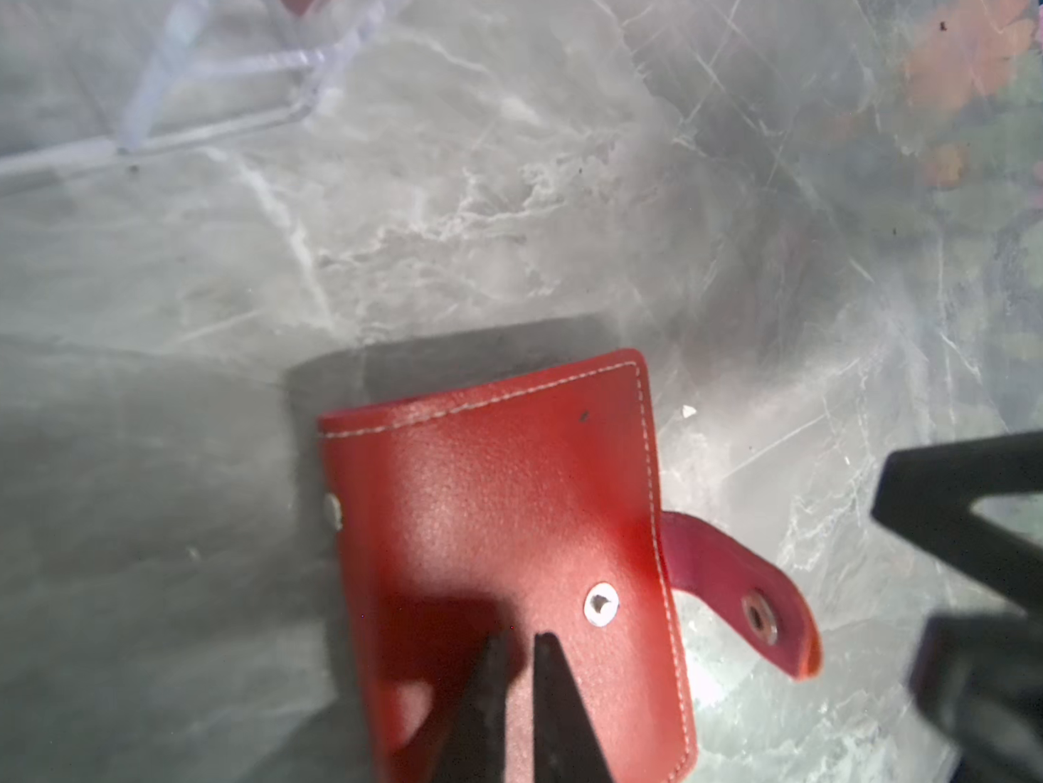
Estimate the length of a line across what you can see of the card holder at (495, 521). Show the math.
Real size ≈ 7.9 cm
Edge pixels: (353, 642), (755, 555)
Apparent size = √((755 - 353)² + (642 - 555)²) = 411 px
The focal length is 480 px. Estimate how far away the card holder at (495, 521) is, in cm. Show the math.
Depth = focal length × real size / apparent size = 480 × 7.9 / 411 = 9.2 cm
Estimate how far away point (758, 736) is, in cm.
16.9
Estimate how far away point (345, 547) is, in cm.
8.5
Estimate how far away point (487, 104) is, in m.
0.12
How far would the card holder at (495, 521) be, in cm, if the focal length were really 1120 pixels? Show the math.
Depth = focal length × real size / apparent size = 1120 × 7.9 / 411 = 21.5 cm
